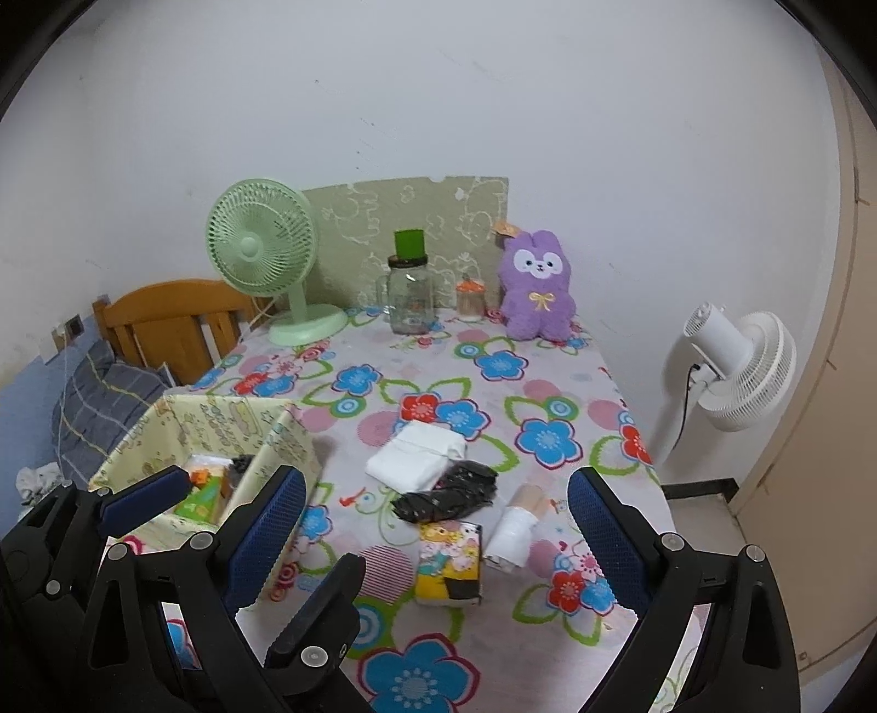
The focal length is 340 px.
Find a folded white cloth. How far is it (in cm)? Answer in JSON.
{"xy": [416, 455], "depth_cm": 33.2}
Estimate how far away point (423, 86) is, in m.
0.475
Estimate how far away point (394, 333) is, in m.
0.622
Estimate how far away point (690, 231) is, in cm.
53.9
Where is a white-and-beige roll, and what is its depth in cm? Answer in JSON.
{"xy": [518, 526], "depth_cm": 26.0}
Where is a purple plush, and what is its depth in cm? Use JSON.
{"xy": [537, 286], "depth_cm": 55.5}
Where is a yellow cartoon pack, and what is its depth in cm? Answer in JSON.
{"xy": [450, 565], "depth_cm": 22.9}
